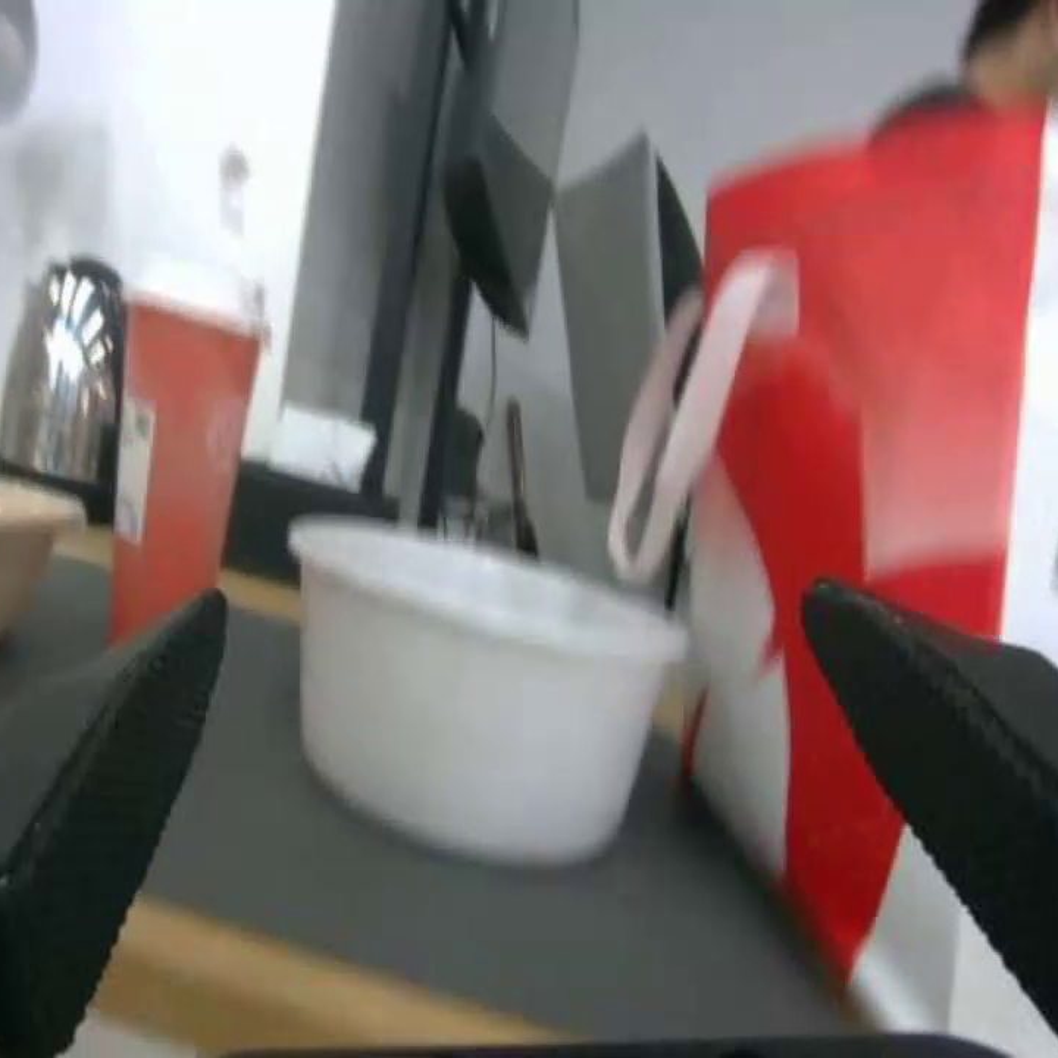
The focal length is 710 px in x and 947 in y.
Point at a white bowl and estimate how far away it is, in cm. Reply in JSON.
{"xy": [475, 685], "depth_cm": 32.4}
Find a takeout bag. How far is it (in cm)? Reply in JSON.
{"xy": [922, 443], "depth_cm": 27.2}
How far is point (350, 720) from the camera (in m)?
0.35
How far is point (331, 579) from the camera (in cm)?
34.8
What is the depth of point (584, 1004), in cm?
27.5
